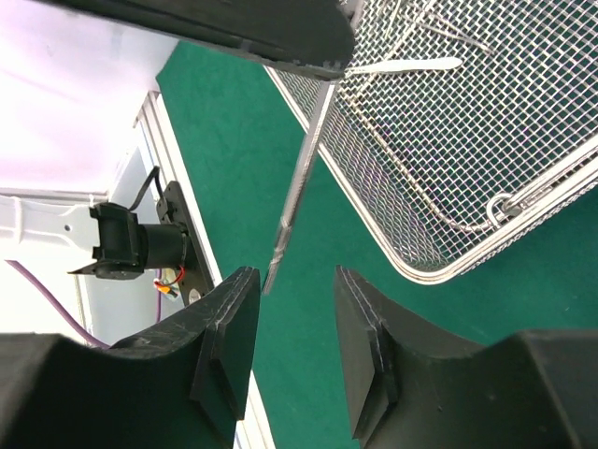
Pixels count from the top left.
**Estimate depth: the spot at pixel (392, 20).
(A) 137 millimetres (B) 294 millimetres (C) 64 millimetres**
(B) 294 millimetres

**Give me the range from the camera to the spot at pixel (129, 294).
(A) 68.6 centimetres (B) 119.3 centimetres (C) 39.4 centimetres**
(A) 68.6 centimetres

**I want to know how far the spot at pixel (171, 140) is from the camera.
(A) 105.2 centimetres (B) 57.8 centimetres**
(B) 57.8 centimetres

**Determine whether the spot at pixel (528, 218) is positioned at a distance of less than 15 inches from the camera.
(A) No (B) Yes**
(B) Yes

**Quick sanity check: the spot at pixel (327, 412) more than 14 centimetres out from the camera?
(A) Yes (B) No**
(A) Yes

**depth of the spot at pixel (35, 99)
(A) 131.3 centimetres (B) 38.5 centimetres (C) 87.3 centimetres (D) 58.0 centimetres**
(D) 58.0 centimetres

